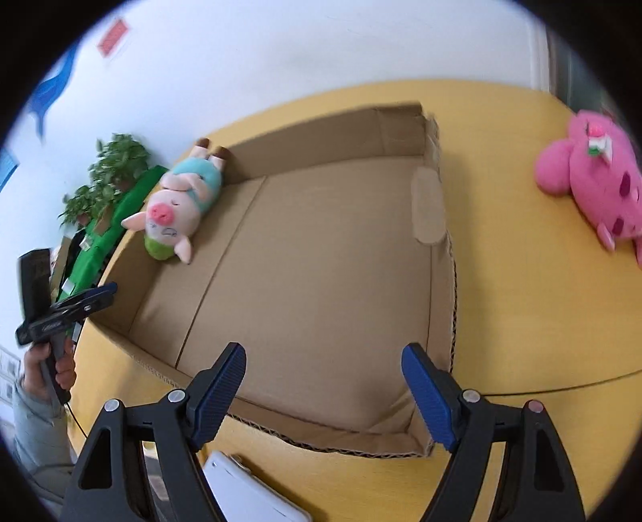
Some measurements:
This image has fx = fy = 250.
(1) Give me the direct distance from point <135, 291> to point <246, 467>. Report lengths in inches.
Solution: About 13.6 in apart.
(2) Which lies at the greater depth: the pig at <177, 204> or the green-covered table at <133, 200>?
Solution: The green-covered table is deeper.
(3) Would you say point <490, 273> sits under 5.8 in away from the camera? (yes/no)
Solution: no
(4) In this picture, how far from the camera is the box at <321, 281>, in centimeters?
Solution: Its depth is about 24.2 cm.
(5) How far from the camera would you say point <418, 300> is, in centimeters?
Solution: 19.9 cm, roughly.
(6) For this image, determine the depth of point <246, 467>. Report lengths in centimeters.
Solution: It's roughly 15.6 cm from the lens.
